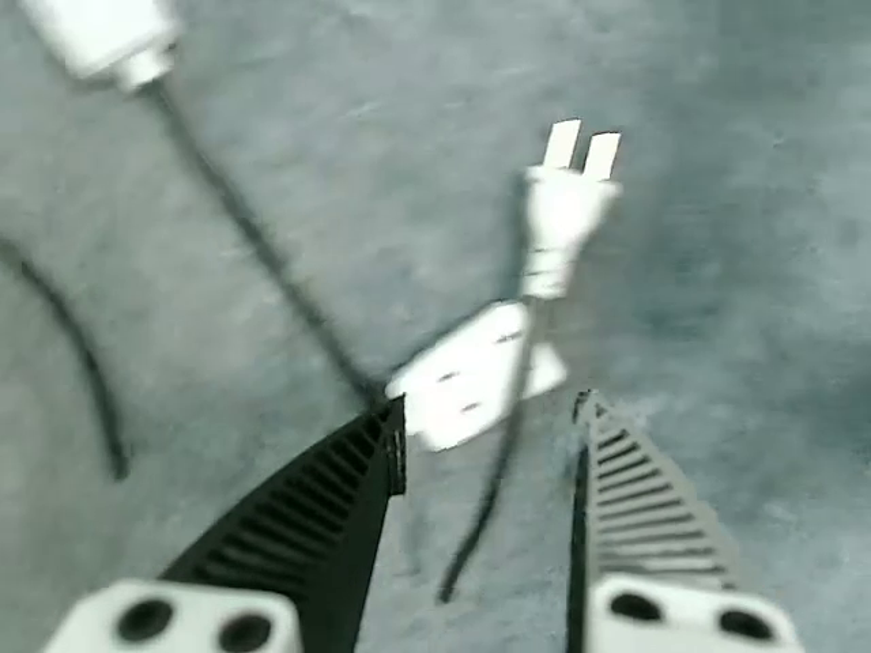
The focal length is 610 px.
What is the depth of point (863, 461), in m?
0.210
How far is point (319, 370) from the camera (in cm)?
21.7
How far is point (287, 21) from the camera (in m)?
0.184
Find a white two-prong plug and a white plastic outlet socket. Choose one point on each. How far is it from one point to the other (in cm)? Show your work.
White two-prong plug: at (569, 200), depth ≈ 18.3 cm
White plastic outlet socket: at (455, 387), depth ≈ 19.1 cm
Offset across the image ≈ 6.6 cm
Depth offset = 19.1 − 18.3 = 0.8 cm
Distance = √(offset across the image² + depth offset²) = √(6.6² + 0.8²) = 6.6 cm
